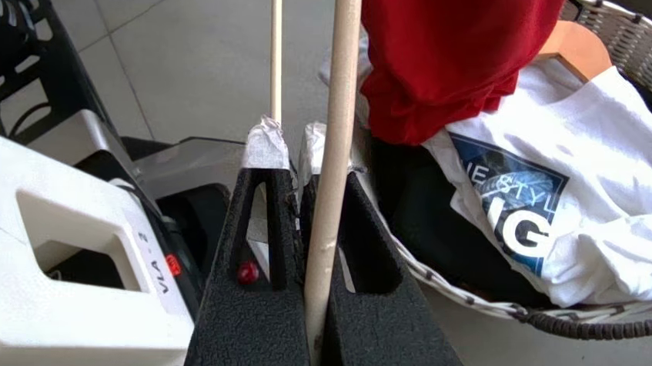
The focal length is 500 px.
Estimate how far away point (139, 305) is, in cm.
36.9
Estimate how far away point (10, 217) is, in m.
0.28
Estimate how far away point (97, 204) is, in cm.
40.5
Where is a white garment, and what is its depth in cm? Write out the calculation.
Position in the image: (602, 200)
Edges: (570, 304), (606, 71)
Size in the image = sqrt((606 - 570)**2 + (304 - 71)**2) = 236 px
True size ~ 23.9 cm
Distance from the camera = focal length * true size / size in the image = 500 * 23.9 / 236 = 50.6 cm
